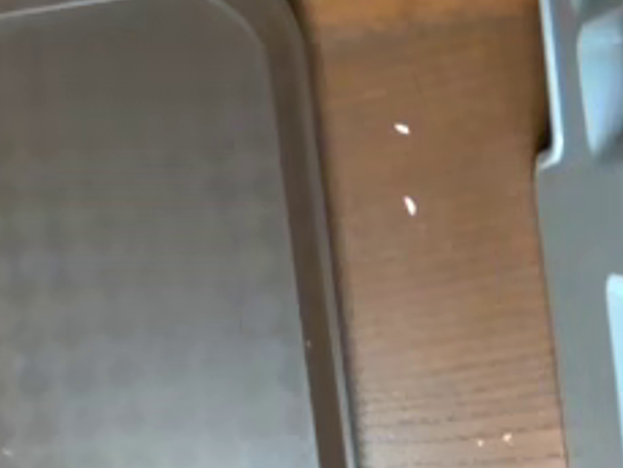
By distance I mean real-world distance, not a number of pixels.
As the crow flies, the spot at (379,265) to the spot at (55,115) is 13cm.
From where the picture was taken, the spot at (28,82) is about 32cm away.
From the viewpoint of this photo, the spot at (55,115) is 32cm away.
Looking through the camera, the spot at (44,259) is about 32cm away.
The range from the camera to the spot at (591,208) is 27cm.
